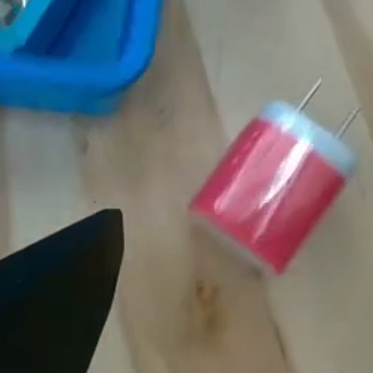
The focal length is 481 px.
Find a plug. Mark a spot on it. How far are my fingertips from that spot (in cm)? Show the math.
Where the fingertips would meet: at (286, 225), depth ≈ 11.0 cm
Plug: at (274, 190), depth ≈ 11.1 cm
Ahead = object depth − fingertip depth = 11.1 − 11.0 = 0.1 cm
Right of the fingertips ≈ -0.3 cm
Down from the fingertips ≈ -0.8 cm
Straight-line distance = √(ahead² + right² + down²) = √(0.1² + (-0.3)² + (-0.8)²) = 0.9 cm
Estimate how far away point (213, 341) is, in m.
0.129
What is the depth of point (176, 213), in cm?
13.6
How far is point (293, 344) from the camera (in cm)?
13.1
